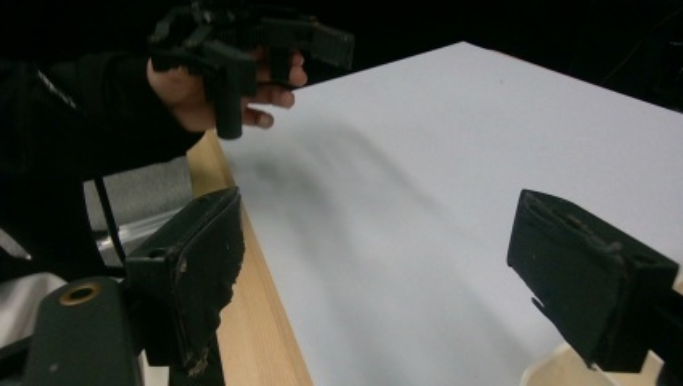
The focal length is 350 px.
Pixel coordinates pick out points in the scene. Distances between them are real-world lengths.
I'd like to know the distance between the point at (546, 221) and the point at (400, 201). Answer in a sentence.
The real-world distance between the point at (546, 221) and the point at (400, 201) is approximately 26.9 centimeters.
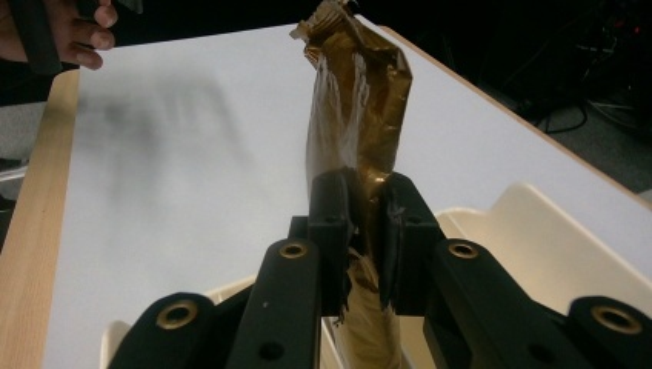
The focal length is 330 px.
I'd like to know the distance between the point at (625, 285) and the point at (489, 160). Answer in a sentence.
The real-world distance between the point at (625, 285) and the point at (489, 160) is approximately 21.6 centimeters.
